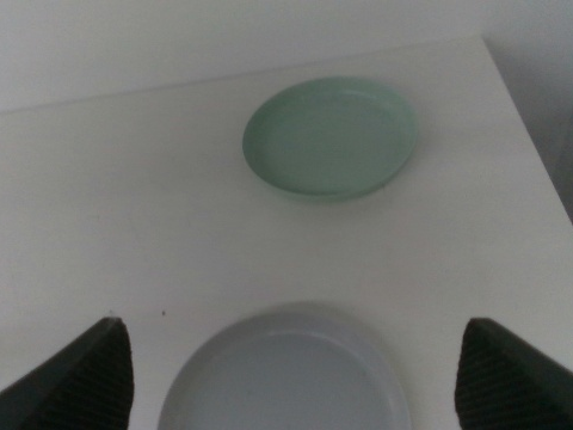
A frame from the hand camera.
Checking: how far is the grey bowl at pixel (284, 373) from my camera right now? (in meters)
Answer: Approximately 0.419 m
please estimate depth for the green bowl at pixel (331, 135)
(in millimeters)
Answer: Approximately 598 mm
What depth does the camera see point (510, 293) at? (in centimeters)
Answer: Approximately 44.4 cm
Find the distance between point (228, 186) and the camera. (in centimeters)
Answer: Approximately 57.1 cm
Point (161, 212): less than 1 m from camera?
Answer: Yes
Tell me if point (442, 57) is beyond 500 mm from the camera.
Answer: Yes
